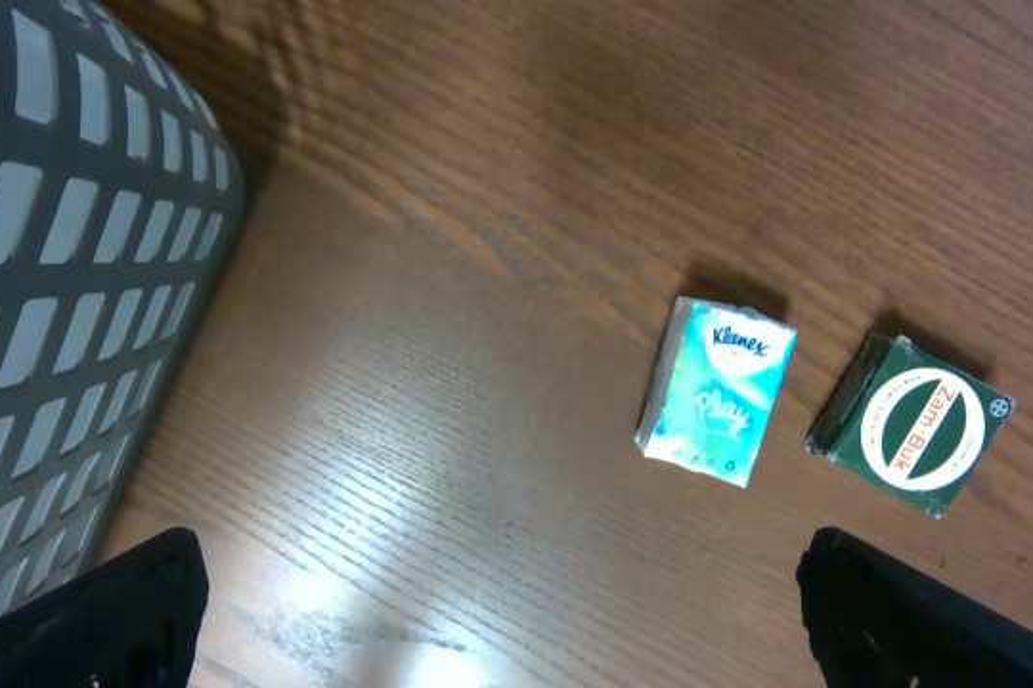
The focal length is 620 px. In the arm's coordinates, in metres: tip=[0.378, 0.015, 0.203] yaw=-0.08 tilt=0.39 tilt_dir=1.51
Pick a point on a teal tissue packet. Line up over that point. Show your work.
Teal tissue packet: at (727, 346)
Where the gripper would land: (498, 383)
Offset right in the picture ≈ 0.101 m
Offset up in the picture ≈ 0.022 m
Picture right, in the arm's axes = (cos(yaw), sin(yaw)) = (cos(-0.08), sin(-0.08)) = (0.997, -0.080)
Picture up, in the arm's axes = (-sin(yaw), cos(yaw)) = (0.080, 0.997)
Move = offset right × picture right + offset up × picture up = 0.101 × (0.997, -0.080) + 0.022 × (0.080, 0.997) = (0.102, 0.014) m
Goal = tip + move = (0.378, 0.015) + (0.102, 0.014) = (0.480, 0.029) m
Distance to move = √(0.102² + 0.014²) = 0.103 m
Lined up to begin with (within 0.02 m)? 0.103 ≥ 0.02, so no
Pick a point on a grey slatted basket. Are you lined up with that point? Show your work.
Grey slatted basket: at (64, 184)
Where the gripper would land: (498, 383)
Offset right in the picture ≈ -0.108 m
Offset up in the picture ≈ 0.069 m
Picture right, in the arm's axes = (cos(yaw), sin(yaw)) = (cos(-0.08), sin(-0.08)) = (0.997, -0.080)
Picture up, in the arm's axes = (-sin(yaw), cos(yaw)) = (0.080, 0.997)
Move = offset right × picture right + offset up × picture up = -0.108 × (0.997, -0.080) + 0.069 × (0.080, 0.997) = (-0.102, 0.077) m
Goal = tip + move = (0.378, 0.015) + (-0.102, 0.077) = (0.276, 0.092) m
Distance to move = √((-0.102)² + 0.077²) = 0.128 m
Lined up (within 0.02 m)? 0.128 ≥ 0.02, so no
